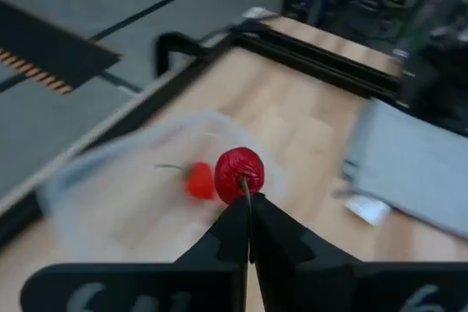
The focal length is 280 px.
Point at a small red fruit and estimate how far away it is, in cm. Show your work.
Position in the image: (240, 165)
Endpoints: (214, 183), (261, 164)
Span in the image = √((261 − 214)² + (183 − 164)²) = 51 px
True span ≈ 2.2 cm
Depth = focal length × true span / span in the image = 280 × 2.2 / 51 = 12.1 cm
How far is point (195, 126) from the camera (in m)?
0.388
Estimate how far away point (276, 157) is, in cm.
36.7
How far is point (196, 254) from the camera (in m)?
0.062
